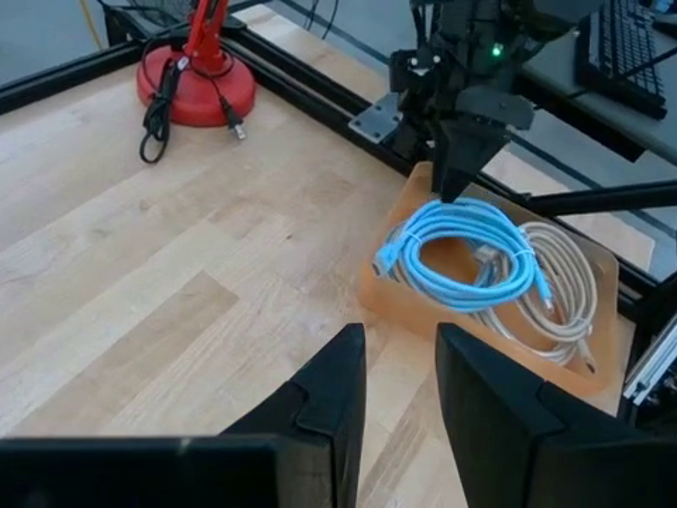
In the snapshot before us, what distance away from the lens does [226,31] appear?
70.9 centimetres

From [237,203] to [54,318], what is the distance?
212 millimetres

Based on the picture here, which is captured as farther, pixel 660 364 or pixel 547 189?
pixel 547 189

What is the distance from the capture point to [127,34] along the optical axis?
2.105 feet

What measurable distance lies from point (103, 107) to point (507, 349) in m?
0.54

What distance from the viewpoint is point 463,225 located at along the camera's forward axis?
1.543 ft

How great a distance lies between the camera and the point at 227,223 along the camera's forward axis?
0.50 meters

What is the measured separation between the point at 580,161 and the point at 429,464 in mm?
2107

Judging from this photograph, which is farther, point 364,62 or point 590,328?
point 364,62

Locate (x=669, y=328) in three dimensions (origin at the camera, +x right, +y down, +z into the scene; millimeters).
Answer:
(365, 82, 485)

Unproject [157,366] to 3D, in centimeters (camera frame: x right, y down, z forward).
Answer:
(-15.4, 9.5, 39.2)

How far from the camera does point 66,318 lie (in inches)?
15.73

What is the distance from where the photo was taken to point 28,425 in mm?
344

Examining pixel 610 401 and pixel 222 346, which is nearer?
pixel 222 346

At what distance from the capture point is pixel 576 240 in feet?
1.71

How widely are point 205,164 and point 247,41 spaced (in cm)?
27.2

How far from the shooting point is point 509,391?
70mm
